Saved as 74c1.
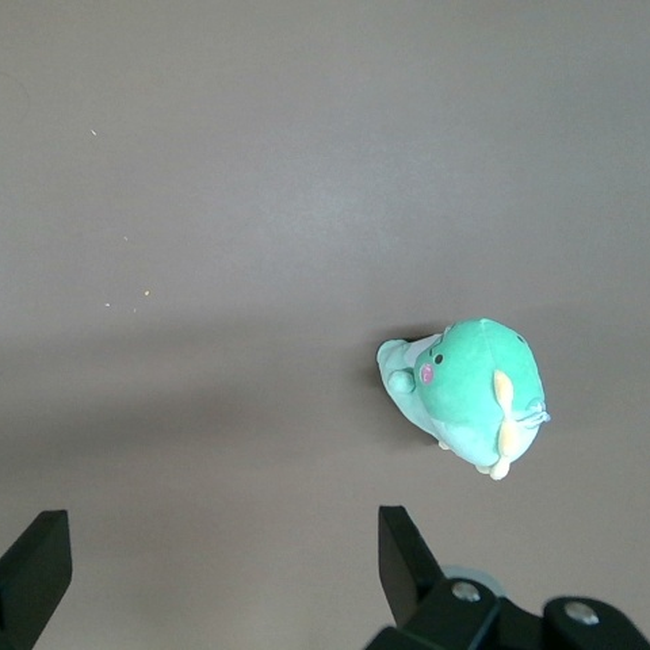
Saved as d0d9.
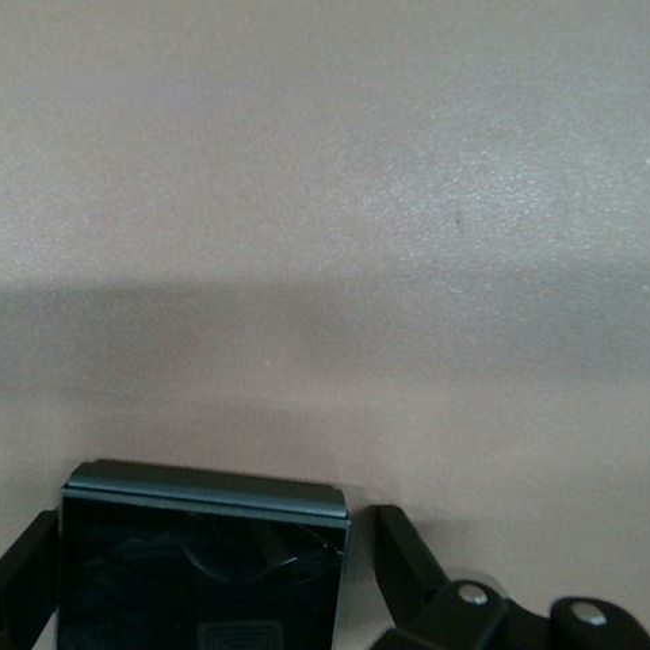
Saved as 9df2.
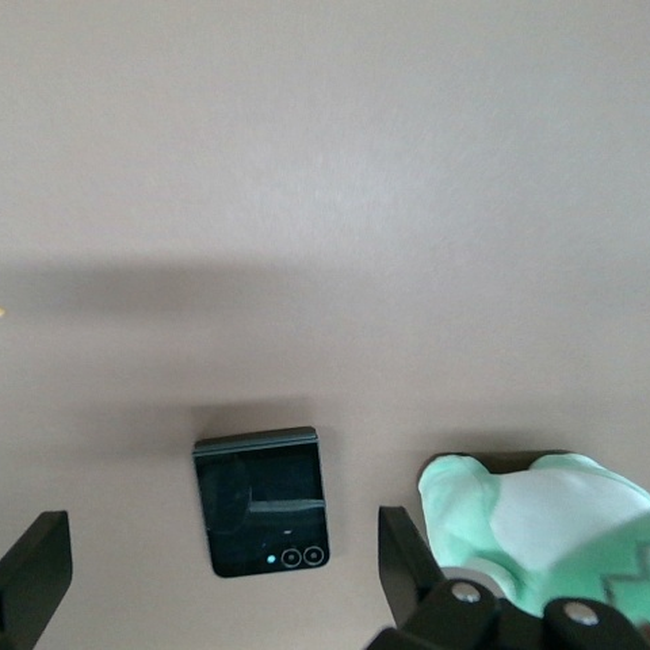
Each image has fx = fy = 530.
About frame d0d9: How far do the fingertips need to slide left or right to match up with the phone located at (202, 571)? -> 0.003 m to the left, roughly.
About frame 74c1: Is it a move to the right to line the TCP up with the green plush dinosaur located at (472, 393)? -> yep
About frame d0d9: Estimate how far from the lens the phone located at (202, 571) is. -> Roughly 0.126 m from the viewpoint.
